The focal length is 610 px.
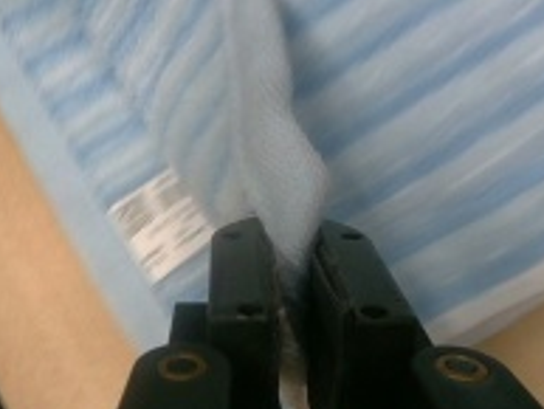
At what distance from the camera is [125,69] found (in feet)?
0.593

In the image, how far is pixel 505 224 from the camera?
16.9 cm

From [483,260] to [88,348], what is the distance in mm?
109

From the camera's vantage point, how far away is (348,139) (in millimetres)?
178

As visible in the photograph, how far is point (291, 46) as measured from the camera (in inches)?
7.37

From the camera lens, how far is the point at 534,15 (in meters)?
0.188

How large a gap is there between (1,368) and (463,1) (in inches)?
6.70

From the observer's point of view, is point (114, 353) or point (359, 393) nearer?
point (359, 393)

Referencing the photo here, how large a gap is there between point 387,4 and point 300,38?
0.028 metres

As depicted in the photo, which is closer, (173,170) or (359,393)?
(359,393)

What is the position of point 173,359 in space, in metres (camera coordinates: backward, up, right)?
(-0.074, -0.019, -0.012)

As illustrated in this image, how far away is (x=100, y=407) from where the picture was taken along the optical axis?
158 mm

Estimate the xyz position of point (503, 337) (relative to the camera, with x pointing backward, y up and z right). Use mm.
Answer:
(-161, -34, 59)

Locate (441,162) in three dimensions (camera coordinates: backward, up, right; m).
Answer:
(-0.174, 0.011, 0.046)

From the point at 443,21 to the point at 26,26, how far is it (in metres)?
0.128

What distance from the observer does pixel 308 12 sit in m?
0.190

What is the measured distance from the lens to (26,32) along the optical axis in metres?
0.192

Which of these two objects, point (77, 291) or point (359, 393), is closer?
point (359, 393)

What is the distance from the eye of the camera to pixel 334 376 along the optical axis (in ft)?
0.264

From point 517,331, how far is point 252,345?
0.349 ft

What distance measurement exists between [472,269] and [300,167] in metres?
0.076
